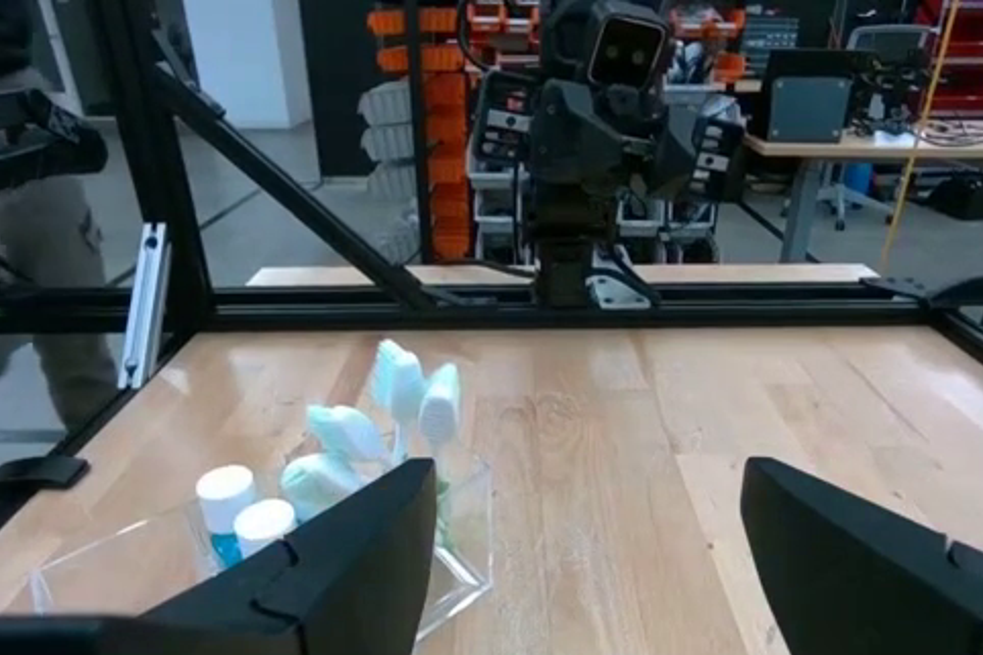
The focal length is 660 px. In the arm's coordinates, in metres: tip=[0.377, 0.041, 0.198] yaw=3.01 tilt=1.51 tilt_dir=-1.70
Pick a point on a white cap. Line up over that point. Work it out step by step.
White cap: at (225, 488)
Going straight down, the gripper lands: below the image
Offset right in the image ≈ -0.135 m
Offset up in the image ≈ 0.129 m
Image right, in the arm's axes = (cos(yaw), sin(yaw)) = (cos(3.01), sin(3.01)) = (-0.991, 0.131)
Image up, in the arm's axes = (-sin(yaw), cos(yaw)) = (-0.131, -0.991)
Move = offset right · image right + offset up · image up = -0.135 · (-0.991, 0.131) + 0.129 · (-0.131, -0.991) = (0.117, -0.146) m
Target = tip + move = (0.377, 0.041) + (0.117, -0.146) = (0.494, -0.105) m
Distance to move = √(0.117² + (-0.146)²) = 0.187 m
Lined up already (within 0.02 m)? 0.187 ≥ 0.02, so no
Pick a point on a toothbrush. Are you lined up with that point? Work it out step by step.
Toothbrush: at (347, 431)
Going straight down, the gripper lands: below the image
Offset right in the image ≈ -0.068 m
Offset up in the image ≈ 0.089 m
Image right, in the arm's axes = (cos(yaw), sin(yaw)) = (cos(3.01), sin(3.01)) = (-0.991, 0.131)
Image up, in the arm's axes = (-sin(yaw), cos(yaw)) = (-0.131, -0.991)
Move = offset right · image right + offset up · image up = -0.068 · (-0.991, 0.131) + 0.089 · (-0.131, -0.991) = (0.056, -0.097) m
Target = tip + move = (0.377, 0.041) + (0.056, -0.097) = (0.433, -0.056) m
Distance to move = √(0.056² + (-0.097)²) = 0.112 m
Lined up (within 0.02 m)? 0.112 ≥ 0.02, so no
